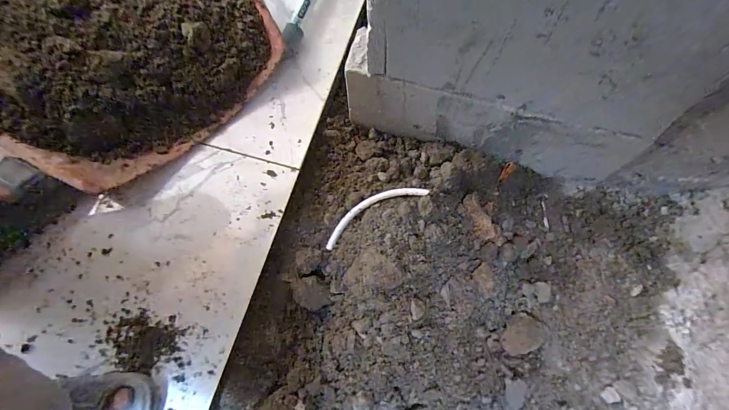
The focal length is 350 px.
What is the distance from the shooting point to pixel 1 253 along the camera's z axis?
522 millimetres

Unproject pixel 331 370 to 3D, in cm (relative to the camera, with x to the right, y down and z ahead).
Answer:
(-4.3, 21.9, 46.0)

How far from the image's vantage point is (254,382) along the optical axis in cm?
49.9

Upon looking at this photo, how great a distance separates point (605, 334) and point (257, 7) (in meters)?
0.726

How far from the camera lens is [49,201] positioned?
534 mm

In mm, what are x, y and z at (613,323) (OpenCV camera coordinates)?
(370, 177, 508)

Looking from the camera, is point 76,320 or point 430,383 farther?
point 76,320

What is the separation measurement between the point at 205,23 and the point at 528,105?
1.589ft

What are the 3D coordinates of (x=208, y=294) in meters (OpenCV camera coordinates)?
(-0.222, 0.127, 0.505)

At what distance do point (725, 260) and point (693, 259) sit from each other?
35 millimetres

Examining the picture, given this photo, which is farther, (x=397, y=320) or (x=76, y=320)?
(x=76, y=320)

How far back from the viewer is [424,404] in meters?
0.433

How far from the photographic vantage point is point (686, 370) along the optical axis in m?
0.450

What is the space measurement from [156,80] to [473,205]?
51.7cm

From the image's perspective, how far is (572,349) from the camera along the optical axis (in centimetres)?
52.3

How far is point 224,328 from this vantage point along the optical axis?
1.603 ft

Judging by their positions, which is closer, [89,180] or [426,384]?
[426,384]

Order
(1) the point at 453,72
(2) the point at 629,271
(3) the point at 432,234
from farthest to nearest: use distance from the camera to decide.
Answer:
(2) the point at 629,271 > (3) the point at 432,234 > (1) the point at 453,72

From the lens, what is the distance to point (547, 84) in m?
0.392

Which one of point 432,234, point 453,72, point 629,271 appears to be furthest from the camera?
point 629,271

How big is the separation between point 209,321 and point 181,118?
12.45 inches

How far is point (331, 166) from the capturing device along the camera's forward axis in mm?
588

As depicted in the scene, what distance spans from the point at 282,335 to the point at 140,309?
20.0 cm
